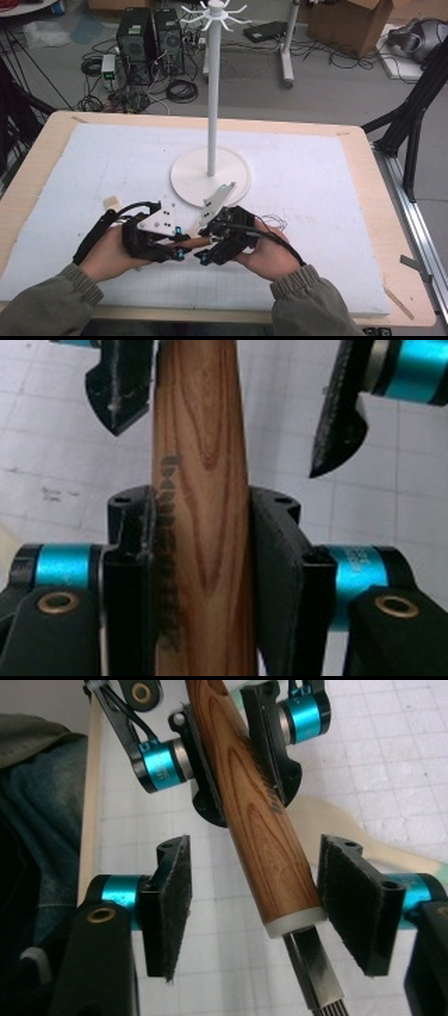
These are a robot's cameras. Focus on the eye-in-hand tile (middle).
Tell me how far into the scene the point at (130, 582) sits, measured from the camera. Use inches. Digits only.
2.6
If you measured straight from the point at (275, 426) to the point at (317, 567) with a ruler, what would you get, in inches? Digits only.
5.7
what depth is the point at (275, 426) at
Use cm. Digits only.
20.8
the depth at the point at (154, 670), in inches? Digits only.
3.0
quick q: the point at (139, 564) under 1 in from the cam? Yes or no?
no
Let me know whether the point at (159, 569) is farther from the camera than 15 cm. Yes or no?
no
